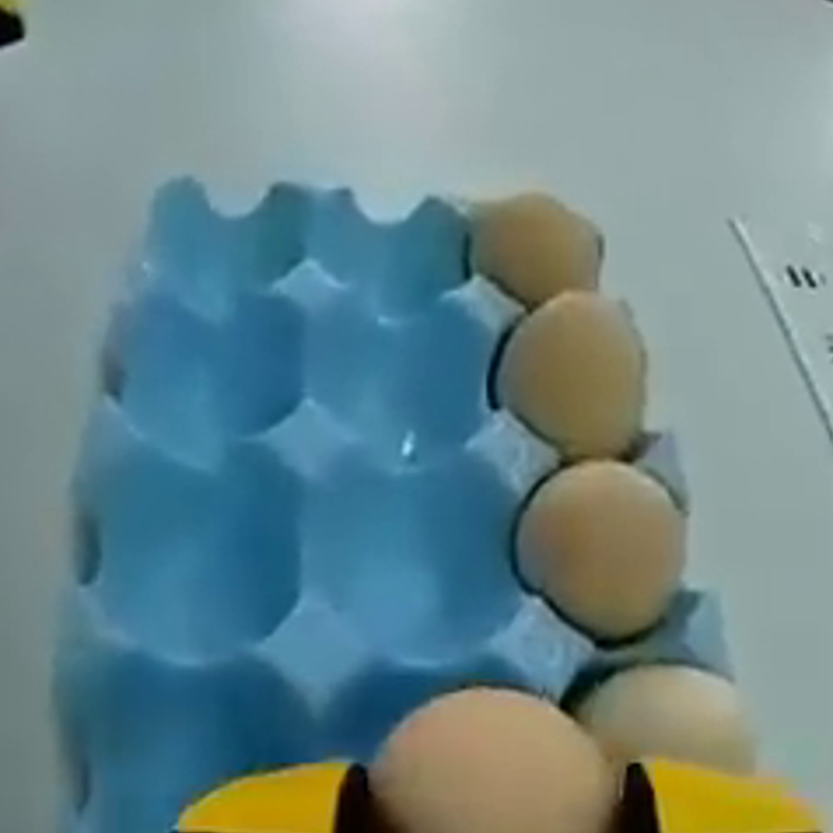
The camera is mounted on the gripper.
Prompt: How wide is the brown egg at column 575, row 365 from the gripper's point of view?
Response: The brown egg at column 575, row 365: about 4.0 cm.

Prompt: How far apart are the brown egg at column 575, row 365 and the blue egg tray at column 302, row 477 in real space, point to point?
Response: About 7.3 cm.

